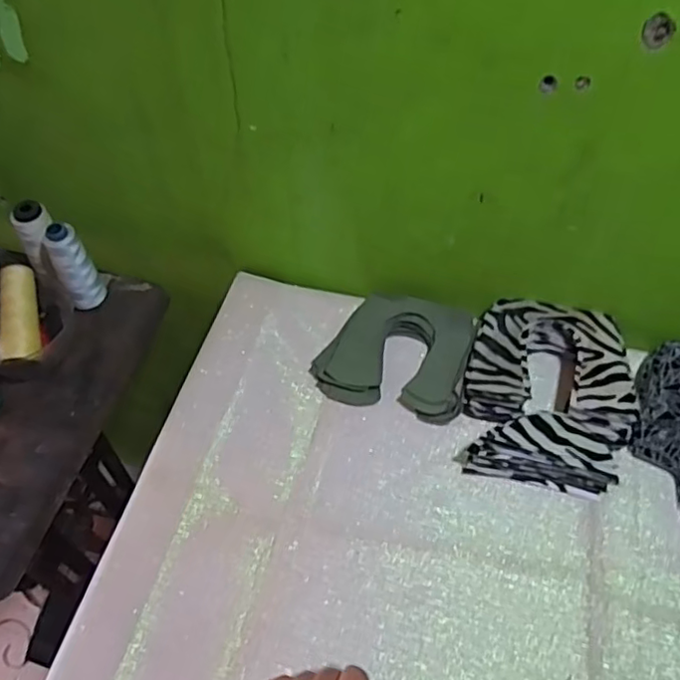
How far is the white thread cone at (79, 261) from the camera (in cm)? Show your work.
Endpoints: (49, 224), (97, 307)
Physical span: about 11.0 cm
Apparent span = sqrt((97 - 49)^2 + (307 - 224)^2) = 96 px
Focal length: about 620 px
Depth = focal length * physical span / apparent span = 620 * 11.0 / 96 = 71.0 cm
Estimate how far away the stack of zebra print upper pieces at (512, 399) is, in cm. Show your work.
Endpoints: (549, 303), (549, 488)
Physical span: about 18.7 cm
Apparent span = 488 - 303 = 185 px
Depth = focal length * physical span / apparent span = 620 * 18.7 / 185 = 62.7 cm
